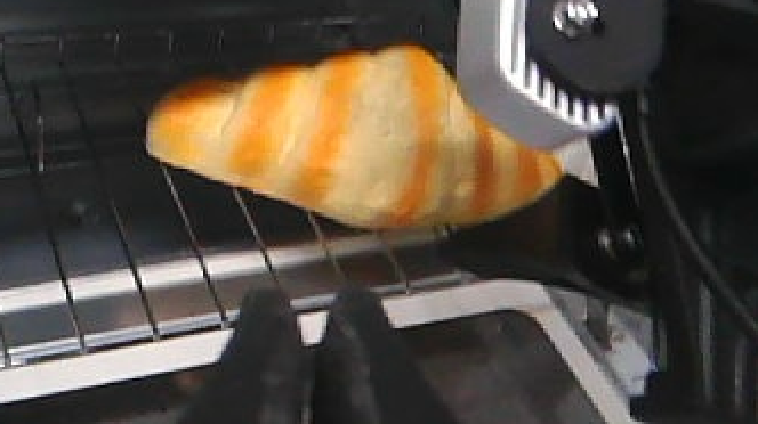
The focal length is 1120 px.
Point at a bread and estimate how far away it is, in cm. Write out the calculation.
Pixel: (364, 137)
Opposite edges: (349, 52), (356, 226)
Size in the image = sqrt((356 - 349)^2 + (226 - 52)^2) = 174 px
Real size ≈ 6.3 cm
Distance from the camera = focal length * real size / size in the image = 1120 * 6.3 / 174 = 40.6 cm
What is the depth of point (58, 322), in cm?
38.7
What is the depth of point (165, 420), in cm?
41.0
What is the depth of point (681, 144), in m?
0.228
